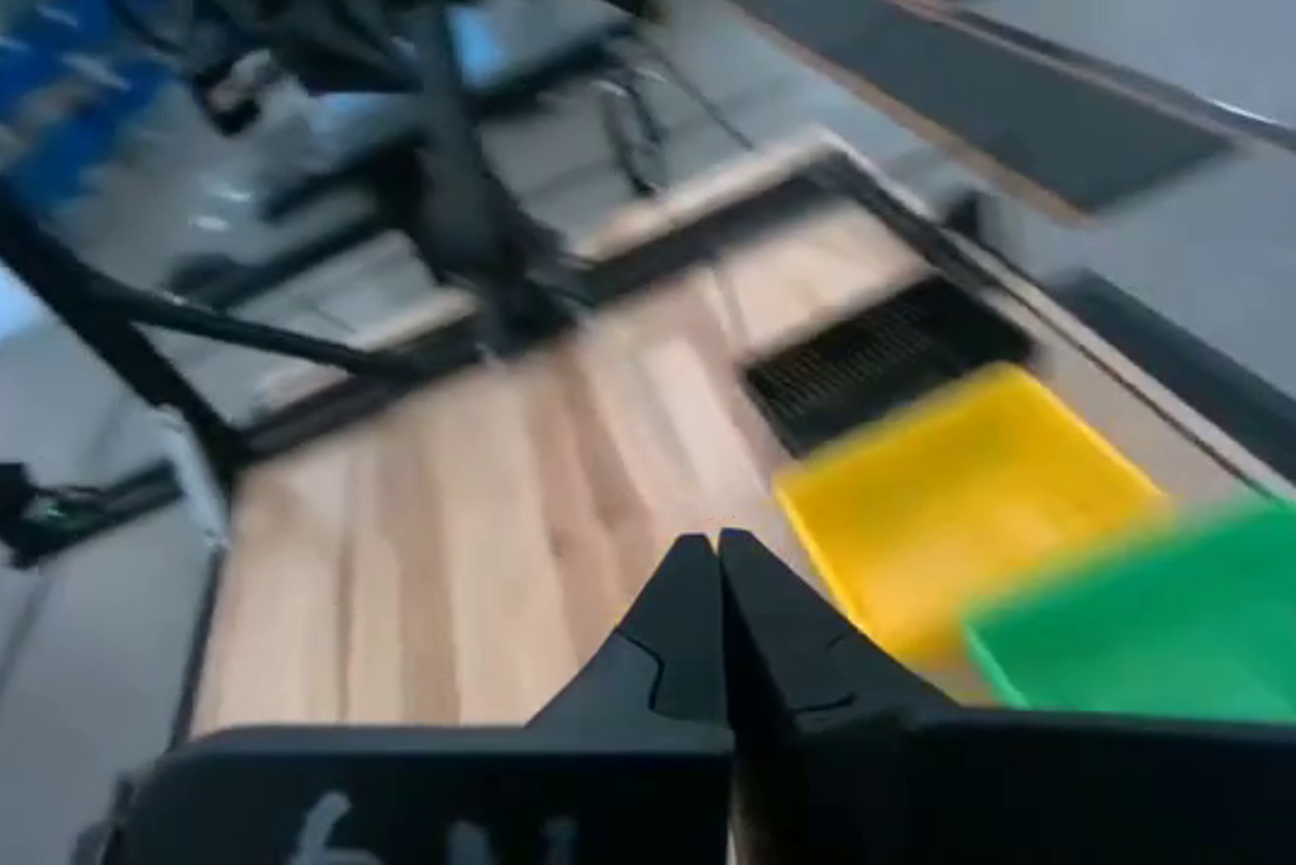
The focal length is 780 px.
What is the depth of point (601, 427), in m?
0.71
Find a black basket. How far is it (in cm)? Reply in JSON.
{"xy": [919, 338], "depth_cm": 53.7}
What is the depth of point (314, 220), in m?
1.20
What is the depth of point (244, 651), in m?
0.67
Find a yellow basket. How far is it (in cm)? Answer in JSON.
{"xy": [972, 490], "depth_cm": 46.8}
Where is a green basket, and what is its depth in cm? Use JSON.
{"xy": [1220, 625], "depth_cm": 35.0}
